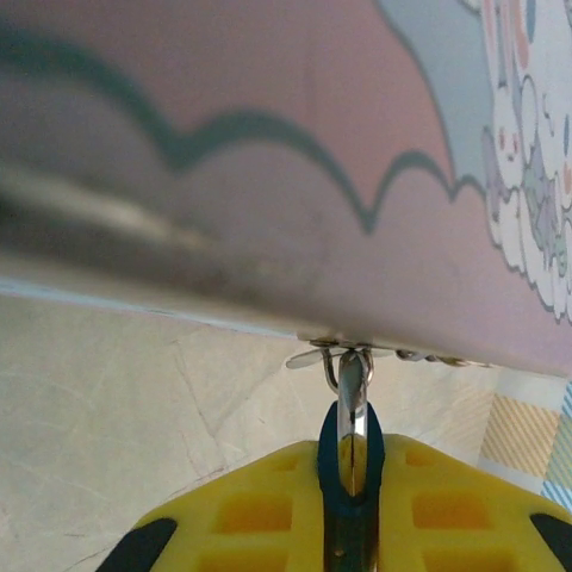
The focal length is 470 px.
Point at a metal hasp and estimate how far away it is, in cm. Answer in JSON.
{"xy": [350, 441], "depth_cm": 7.7}
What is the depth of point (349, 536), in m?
0.07
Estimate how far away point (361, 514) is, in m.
0.07
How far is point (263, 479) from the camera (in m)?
0.07
